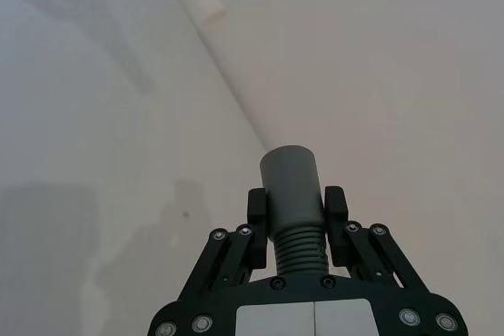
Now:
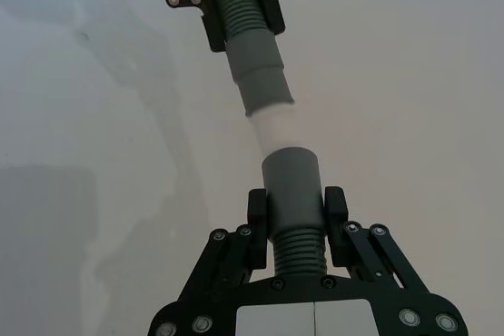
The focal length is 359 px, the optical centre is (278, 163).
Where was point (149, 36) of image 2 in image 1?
out of view
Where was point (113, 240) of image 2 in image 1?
[91, 147]
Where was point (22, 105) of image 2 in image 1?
out of view
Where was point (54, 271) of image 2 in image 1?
[47, 175]
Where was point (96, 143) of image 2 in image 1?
[52, 70]
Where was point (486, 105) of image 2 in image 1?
out of view
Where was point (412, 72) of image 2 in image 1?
out of view
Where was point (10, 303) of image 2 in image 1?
[18, 200]
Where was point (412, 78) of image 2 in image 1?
out of view
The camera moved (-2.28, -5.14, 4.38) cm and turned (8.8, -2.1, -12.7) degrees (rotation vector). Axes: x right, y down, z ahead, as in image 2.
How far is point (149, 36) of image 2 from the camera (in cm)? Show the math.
Match in image 1: out of view, so can't triangulate
Depth by eye ≈ 33.4 cm
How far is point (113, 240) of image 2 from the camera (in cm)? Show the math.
Match in image 1: (91, 147)
Lens distortion: small
Without the rotation = (91, 147) rotated by (-8.8, 2.1, 12.7) degrees = (110, 163)
Shift in y = 163 - 240 = -77 px
Pixels from centre = 163 - 163 = 0 px
Depth = (focal length · move down - pixels from centre · move ahead) / shift = (359 · (-5.14) - 0 · 4.38) / (-77) = (-1845.26 - 0) / (-77) = -1845.26 / (-77) = 24.0 cm
